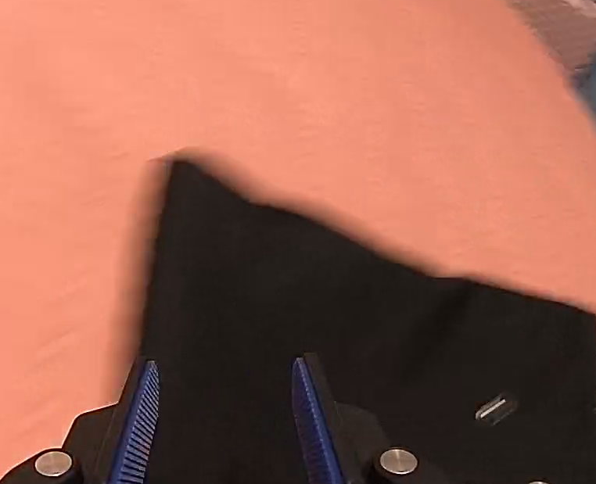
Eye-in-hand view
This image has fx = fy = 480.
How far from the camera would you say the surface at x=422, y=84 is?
roughly 45.0 cm

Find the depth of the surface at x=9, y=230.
roughly 20.8 cm

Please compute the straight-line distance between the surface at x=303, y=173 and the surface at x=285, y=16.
roughly 21.7 cm

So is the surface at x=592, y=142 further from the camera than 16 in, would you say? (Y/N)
Y

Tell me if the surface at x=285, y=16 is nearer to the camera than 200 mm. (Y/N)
N

